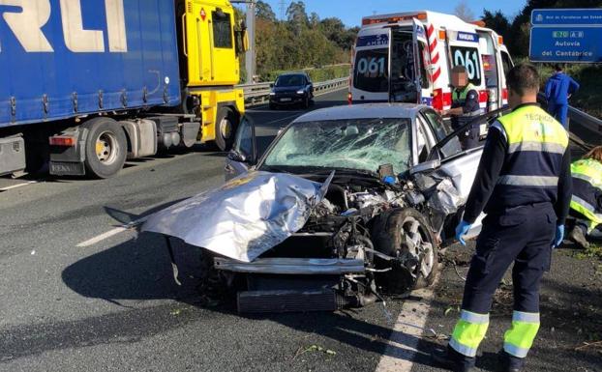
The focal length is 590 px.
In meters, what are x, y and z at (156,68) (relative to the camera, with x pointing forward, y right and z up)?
(11.73, -2.89, 2.36)

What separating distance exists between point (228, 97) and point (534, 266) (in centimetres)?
1153

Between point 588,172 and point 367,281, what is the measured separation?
3.27m

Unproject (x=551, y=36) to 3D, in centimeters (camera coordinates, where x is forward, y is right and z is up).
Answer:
(1434, 610, 366)

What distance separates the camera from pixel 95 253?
5.99m

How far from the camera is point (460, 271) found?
5.23 metres

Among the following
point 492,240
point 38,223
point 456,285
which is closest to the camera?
point 492,240

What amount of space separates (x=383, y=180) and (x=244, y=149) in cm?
173

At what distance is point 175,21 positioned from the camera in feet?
40.5

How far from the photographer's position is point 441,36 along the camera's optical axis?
1112cm

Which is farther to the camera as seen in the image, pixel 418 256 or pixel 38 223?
pixel 38 223

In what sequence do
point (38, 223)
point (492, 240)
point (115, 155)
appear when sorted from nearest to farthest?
point (492, 240), point (38, 223), point (115, 155)

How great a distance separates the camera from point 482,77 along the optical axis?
12969 millimetres

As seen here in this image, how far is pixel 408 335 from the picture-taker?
3.96m

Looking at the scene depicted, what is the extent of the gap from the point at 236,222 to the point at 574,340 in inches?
94.0

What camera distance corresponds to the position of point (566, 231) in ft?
19.9

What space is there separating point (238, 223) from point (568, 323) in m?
2.42

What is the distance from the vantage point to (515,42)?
146 feet

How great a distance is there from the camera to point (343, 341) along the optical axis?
12.8 ft

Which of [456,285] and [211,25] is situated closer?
[456,285]

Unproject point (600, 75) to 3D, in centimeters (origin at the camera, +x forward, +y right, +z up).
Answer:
(2836, 1444, 532)

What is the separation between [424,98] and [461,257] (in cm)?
529
